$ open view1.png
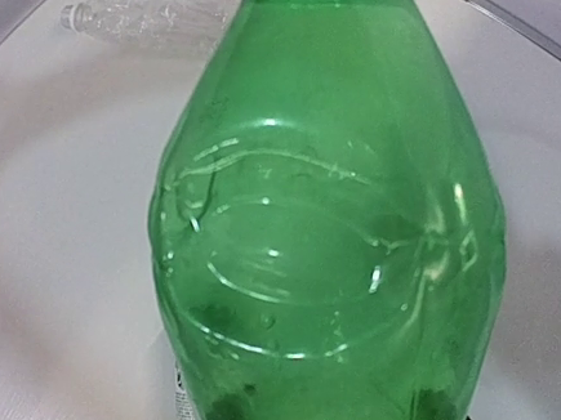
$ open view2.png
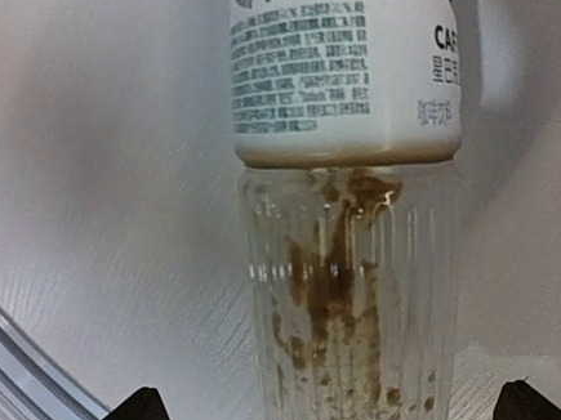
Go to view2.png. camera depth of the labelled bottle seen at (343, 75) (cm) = 7
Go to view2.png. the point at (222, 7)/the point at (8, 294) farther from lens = point at (8, 294)
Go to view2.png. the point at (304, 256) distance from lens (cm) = 8
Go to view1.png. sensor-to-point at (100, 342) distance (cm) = 35
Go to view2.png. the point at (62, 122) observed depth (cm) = 15
